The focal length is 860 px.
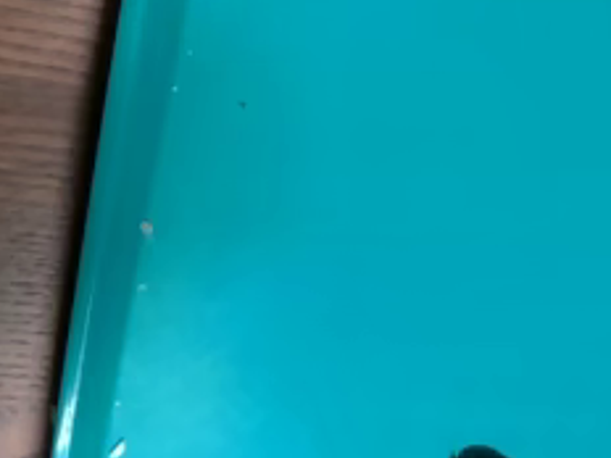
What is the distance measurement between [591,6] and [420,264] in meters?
0.077

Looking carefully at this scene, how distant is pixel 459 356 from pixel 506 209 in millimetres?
45

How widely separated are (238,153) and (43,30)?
0.056m

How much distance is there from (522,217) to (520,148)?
2.0cm

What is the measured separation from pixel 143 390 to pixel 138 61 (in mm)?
91

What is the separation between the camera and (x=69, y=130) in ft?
0.648

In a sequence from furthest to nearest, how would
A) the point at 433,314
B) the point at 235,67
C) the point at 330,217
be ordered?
the point at 433,314 → the point at 330,217 → the point at 235,67

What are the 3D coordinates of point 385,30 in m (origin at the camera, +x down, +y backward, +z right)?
(-0.048, -0.211, 0.019)

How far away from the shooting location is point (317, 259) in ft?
0.753

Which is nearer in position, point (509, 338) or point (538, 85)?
point (538, 85)

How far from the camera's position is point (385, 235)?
0.233 meters

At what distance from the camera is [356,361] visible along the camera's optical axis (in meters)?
0.246

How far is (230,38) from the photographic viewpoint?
0.199 m

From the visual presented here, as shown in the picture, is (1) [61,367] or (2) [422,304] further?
(2) [422,304]

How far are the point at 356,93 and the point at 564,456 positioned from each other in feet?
0.456

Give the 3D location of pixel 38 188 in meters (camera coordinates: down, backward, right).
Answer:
(-0.010, -0.200, -0.065)

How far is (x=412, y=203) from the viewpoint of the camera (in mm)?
232

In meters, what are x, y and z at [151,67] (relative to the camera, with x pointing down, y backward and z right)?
(-0.037, -0.192, -0.035)

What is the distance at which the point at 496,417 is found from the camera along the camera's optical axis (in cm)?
26.9

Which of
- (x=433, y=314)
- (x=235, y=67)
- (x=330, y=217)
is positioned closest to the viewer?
(x=235, y=67)

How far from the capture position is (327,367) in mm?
243

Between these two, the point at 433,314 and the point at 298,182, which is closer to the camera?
the point at 298,182

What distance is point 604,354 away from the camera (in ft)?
0.891
